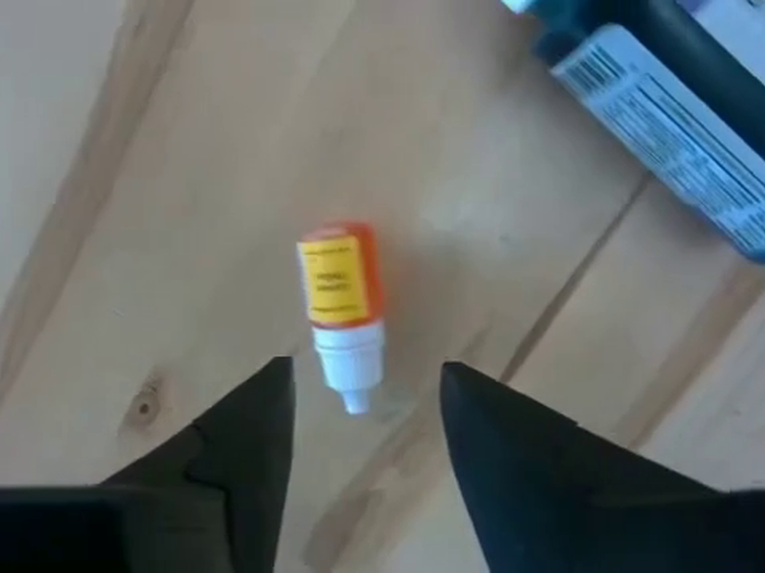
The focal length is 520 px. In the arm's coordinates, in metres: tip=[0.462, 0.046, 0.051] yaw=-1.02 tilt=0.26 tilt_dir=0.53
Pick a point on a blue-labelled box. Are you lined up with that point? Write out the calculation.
Blue-labelled box: pixel (700, 128)
Going straight down, the gripper lands at: (363, 365)
Error right in the image ≈ 0.066 m
Error up in the image ≈ 0.051 m
Image right, in the arm's axes = (cos(yaw), sin(yaw)) = (cos(-1.02), sin(-1.02)) = (0.523, -0.852)
Image up, in the arm's axes = (-sin(yaw), cos(yaw)) = (0.852, 0.523)
Move = error right · image right + error up · image up = 0.066 · (0.523, -0.852) + 0.051 · (0.852, 0.523) = (0.078, -0.030) m
Goal = tip + move = (0.462, 0.046) + (0.078, -0.030) = (0.540, 0.016) m
Length of the move = √(0.078² + (-0.030)²) = 0.084 m
Lined up (within 0.02 m)? 0.084 ≥ 0.02, so no
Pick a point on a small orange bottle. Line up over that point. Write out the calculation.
Small orange bottle: pixel (340, 311)
Going straight down, the gripper lands at: (363, 365)
Error right in the image ≈ -0.006 m
Error up in the image ≈ 0.014 m
Image right, in the arm's axes = (cos(yaw), sin(yaw)) = (cos(-1.02), sin(-1.02)) = (0.523, -0.852)
Image up, in the arm's axes = (-sin(yaw), cos(yaw)) = (0.852, 0.523)
Move = error right · image right + error up · image up = -0.006 · (0.523, -0.852) + 0.014 · (0.852, 0.523) = (0.009, 0.012) m
Goal = tip + move = (0.462, 0.046) + (0.009, 0.012) = (0.471, 0.058) m
Length of the move = √(0.009² + 0.012²) = 0.015 m
Lined up already (within 0.02 m)? 0.015 < 0.02, so yes
